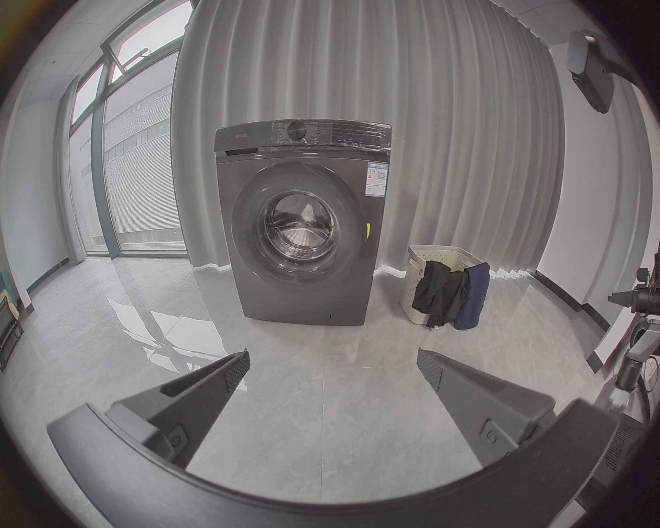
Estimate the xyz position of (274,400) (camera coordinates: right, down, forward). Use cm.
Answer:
(-19.0, 47.0, 51.2)

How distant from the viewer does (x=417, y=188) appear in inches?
41.01

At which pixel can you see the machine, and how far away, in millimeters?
(302, 221), 629 millimeters

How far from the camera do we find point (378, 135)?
18.47 inches

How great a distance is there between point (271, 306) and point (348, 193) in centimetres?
58.7

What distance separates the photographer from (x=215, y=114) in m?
0.799

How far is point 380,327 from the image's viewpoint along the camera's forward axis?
0.847 meters

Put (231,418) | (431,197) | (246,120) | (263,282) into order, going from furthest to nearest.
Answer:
(431,197), (246,120), (263,282), (231,418)

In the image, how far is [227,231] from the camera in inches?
24.82

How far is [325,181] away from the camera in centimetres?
54.7

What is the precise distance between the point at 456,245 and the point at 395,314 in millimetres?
820

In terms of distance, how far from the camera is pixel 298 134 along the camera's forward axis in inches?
18.26

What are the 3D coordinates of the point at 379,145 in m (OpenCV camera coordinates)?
(0.154, -0.363, 0.480)

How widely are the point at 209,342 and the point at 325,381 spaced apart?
55.1cm

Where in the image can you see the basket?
[441, 258]

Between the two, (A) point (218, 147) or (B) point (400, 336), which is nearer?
(A) point (218, 147)

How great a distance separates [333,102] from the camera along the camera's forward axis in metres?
0.808

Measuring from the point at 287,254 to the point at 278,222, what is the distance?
0.416 feet

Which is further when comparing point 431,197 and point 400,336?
point 431,197
